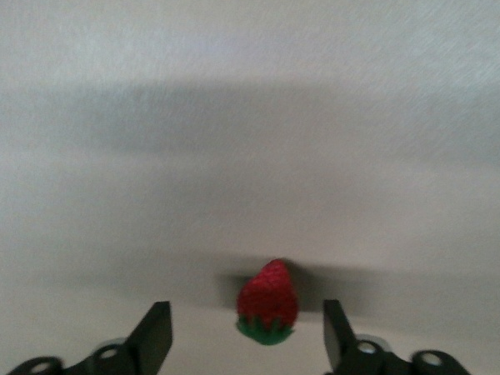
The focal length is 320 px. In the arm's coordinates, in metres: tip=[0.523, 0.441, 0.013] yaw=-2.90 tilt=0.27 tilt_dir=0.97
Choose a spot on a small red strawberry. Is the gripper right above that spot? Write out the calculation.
Small red strawberry: at (267, 305)
Where the gripper would land: (247, 311)
Offset right in the image ≈ 0.012 m
Offset up in the image ≈ 0.010 m
Image right, in the arm's axes = (cos(yaw), sin(yaw)) = (cos(-2.90), sin(-2.90)) = (-0.971, -0.239)
Image up, in the arm's axes = (-sin(yaw), cos(yaw)) = (0.239, -0.971)
Move = offset right × image right + offset up × image up = 0.012 × (-0.971, -0.239) + 0.010 × (0.239, -0.971) = (-0.009, -0.013) m
New position = tip + move = (0.523, 0.441) + (-0.009, -0.013) = (0.514, 0.428) m
Length of the move = √((-0.009)² + (-0.013)²) = 0.016 m
Lined up (within 0.02 m)? 0.016 < 0.02, so yes
